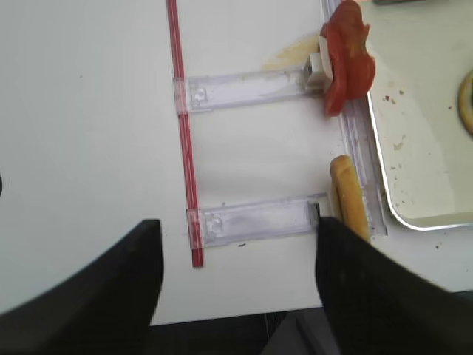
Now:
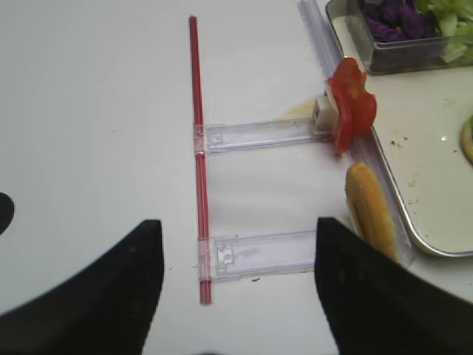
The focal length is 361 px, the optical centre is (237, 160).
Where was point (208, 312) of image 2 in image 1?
[201, 274]
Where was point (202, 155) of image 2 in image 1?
[186, 115]
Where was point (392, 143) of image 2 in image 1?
[386, 98]
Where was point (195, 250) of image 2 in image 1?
[185, 219]
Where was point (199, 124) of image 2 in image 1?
[180, 77]
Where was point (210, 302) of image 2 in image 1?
[202, 266]
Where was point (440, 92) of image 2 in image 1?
[450, 30]
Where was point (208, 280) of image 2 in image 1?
[199, 248]
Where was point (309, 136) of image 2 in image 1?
[299, 91]
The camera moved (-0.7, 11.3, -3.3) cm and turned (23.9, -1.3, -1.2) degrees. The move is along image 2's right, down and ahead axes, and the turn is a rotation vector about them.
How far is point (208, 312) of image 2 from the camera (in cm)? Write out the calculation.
In image 1: (201, 274)
Lens distortion: small
Without the rotation = (201, 274) rotated by (-23.9, 1.3, 1.2) degrees = (196, 477)
Shift in y = 477 - 312 = 165 px
Pixels from centre = 477 - 160 = 317 px
Depth = (focal length · move down - pixels from centre · move ahead) / shift = (361 · 11.3 - 317 · (-3.3)) / 165 = (4079.3 - (-1046.1)) / 165 = 5125.4 / 165 = 31.1 cm
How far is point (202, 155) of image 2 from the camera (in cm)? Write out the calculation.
In image 1: (186, 115)
Lens distortion: small
Without the rotation = (186, 115) rotated by (-23.9, 1.3, 1.2) degrees = (192, 268)
Shift in y = 268 - 155 = 113 px
Pixels from centre = 268 - 160 = 108 px
Depth = (focal length · move down - pixels from centre · move ahead) / shift = (361 · 11.3 - 108 · (-3.3)) / 113 = (4079.3 - (-356.4)) / 113 = 4435.7 / 113 = 39.3 cm
